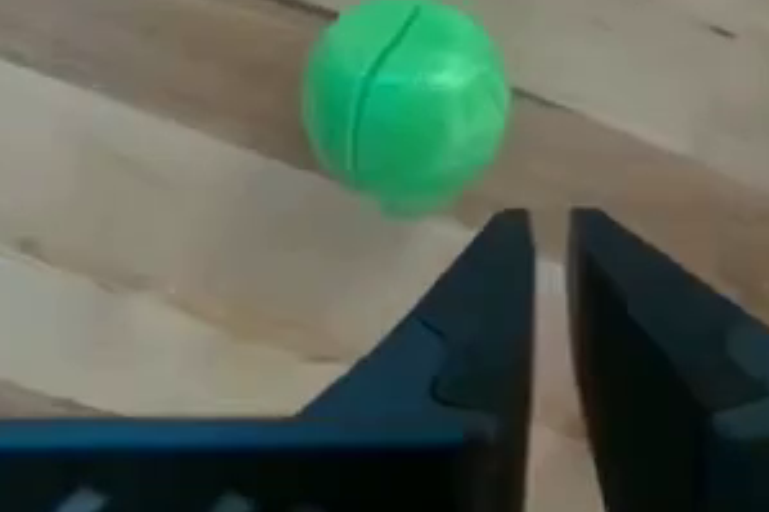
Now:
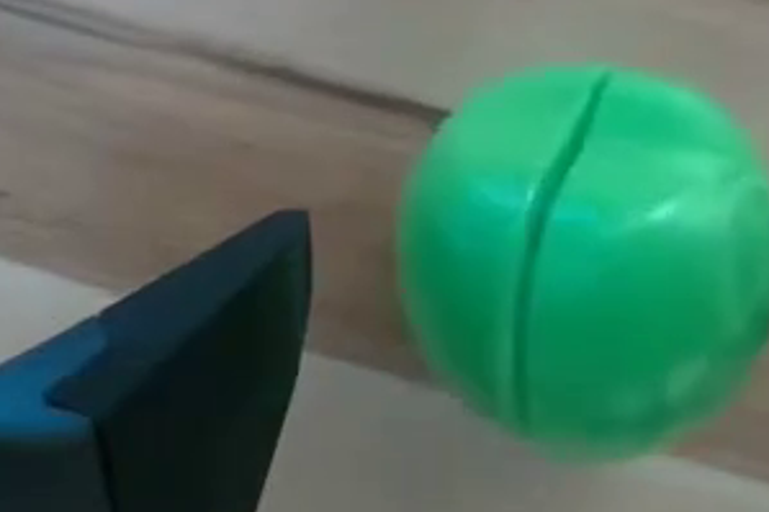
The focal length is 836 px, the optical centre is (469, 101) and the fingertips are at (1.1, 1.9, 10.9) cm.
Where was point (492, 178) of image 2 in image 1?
[351, 58]
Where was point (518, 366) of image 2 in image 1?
[355, 150]
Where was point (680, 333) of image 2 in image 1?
[431, 140]
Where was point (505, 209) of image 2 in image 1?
[353, 74]
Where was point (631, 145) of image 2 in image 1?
[422, 46]
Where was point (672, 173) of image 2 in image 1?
[439, 61]
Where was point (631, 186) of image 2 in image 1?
[418, 66]
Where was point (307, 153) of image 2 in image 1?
[249, 31]
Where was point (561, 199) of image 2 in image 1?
[382, 70]
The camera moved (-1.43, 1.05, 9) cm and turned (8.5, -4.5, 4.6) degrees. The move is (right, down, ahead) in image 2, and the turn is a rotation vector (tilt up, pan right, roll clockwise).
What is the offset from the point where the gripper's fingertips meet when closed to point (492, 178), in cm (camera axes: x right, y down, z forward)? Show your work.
Same point in image 1: (351, 58)
Lens distortion: small
With the camera's turn undone = (351, 58) rotated by (-8.5, 4.5, -4.6) degrees = (419, 189)
Parallax in x = 419 − 492 = -73 px
Pixels from centre = 419 − 469 = -50 px
Depth = (focal length × move right − pixels from centre × move ahead) / parallax = (836 × (-1.43) − (-50) × 9) / (-73) = (-1195.48 − (-450)) / (-73) = -745.48 / (-73) = 10.2 cm
Right of the camera = (x − centre x) × depth / focal length = (492 − 469) × 10.2 / 836 = 0.3 cm
Down from the camera = (y − centre y) × depth / focal length = (178 − 101) × 10.2 / 836 = 0.9 cm
From the fingertips = (right, down, depth) − fingertips = (0.3, 0.9, 10.2) − (1.1, 1.9, 10.9) = (-0.8, -1.0, -0.7) cm
Would the fingertips close on that exact spot? maybe
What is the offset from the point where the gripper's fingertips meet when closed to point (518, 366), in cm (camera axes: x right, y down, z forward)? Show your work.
Same point in image 1: (355, 150)
Lens distortion: small
With the camera's turn undone = (355, 150) rotated by (-8.5, 4.5, -4.6) degrees = (429, 282)
Parallax in x = 429 − 518 = -89 px
Pixels from centre = 429 − 469 = -40 px
Depth = (focal length × move right − pixels from centre × move ahead) / parallax = (836 × (-1.43) − (-40) × 9) / (-89) = (-1195.48 − (-360)) / (-89) = -835.48 / (-89) = 9.4 cm
Right of the camera = (x − centre x) × depth / focal length = (518 − 469) × 9.4 / 836 = 0.6 cm
Down from the camera = (y − centre y) × depth / focal length = (366 − 101) × 9.4 / 836 = 3.0 cm
From the fingertips = (right, down, depth) − fingertips = (0.6, 3.0, 9.4) − (1.1, 1.9, 10.9) = (-0.5, 1.1, -1.5) cm
Would the fingertips close on that exact spot? yes
